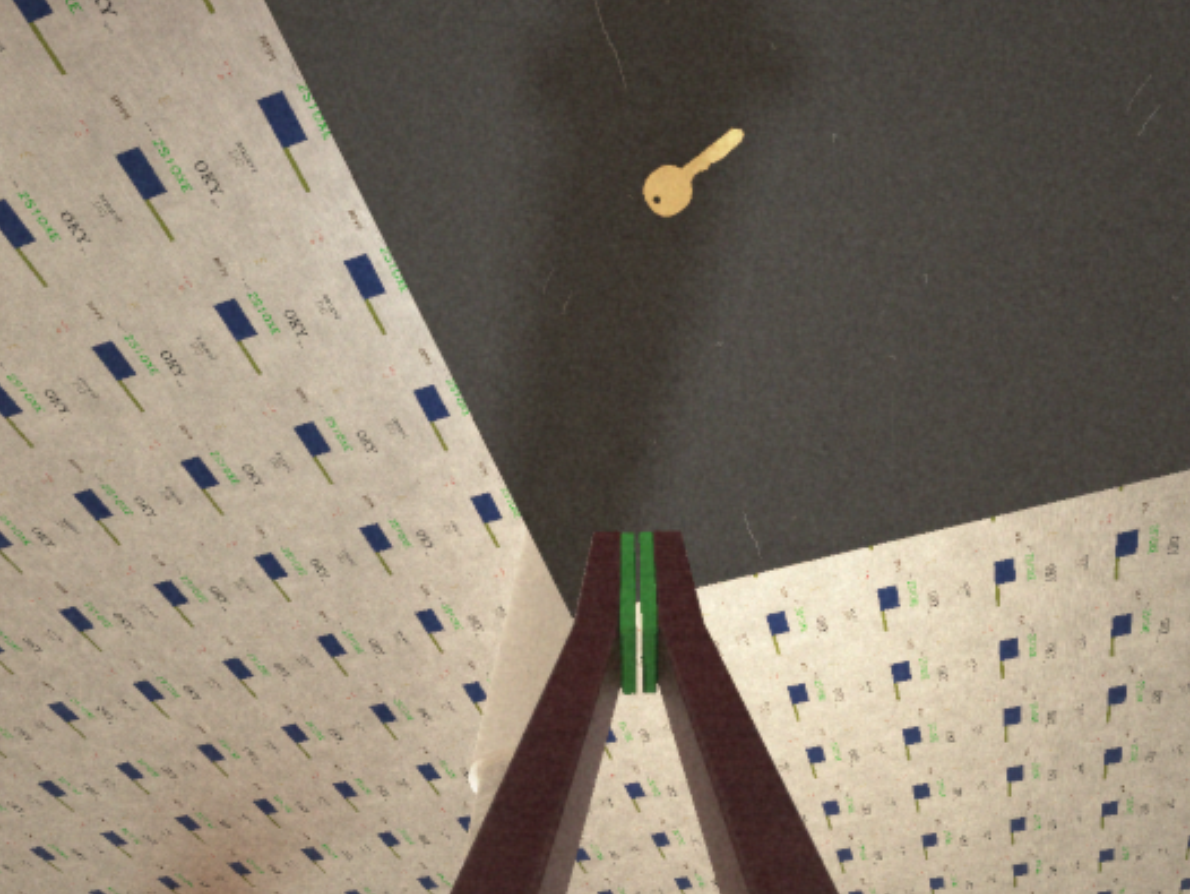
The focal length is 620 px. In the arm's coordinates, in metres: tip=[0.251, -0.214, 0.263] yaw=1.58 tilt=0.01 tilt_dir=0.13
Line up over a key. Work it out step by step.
Key: at (679, 177)
Where the gripper would land: (632, 250)
Offset right in the image ≈ 0.025 m
Offset up in the image ≈ 0.037 m
Image right, in the arm's axes = (cos(yaw), sin(yaw)) = (cos(1.58), sin(1.58)) = (-0.009, 1.000)
Image up, in the arm's axes = (-sin(yaw), cos(yaw)) = (-1.000, -0.009)
Move = offset right × image right + offset up × image up = 0.025 × (-0.009, 1.000) + 0.037 × (-1.000, -0.009) = (-0.037, 0.025) m
New position = tip + move = (0.251, -0.214) + (-0.037, 0.025) = (0.214, -0.189) m
Distance to move = √((-0.037)² + 0.025²) = 0.045 m
Lined up before the move (within 0.02 m)? 0.045 ≥ 0.02, so no
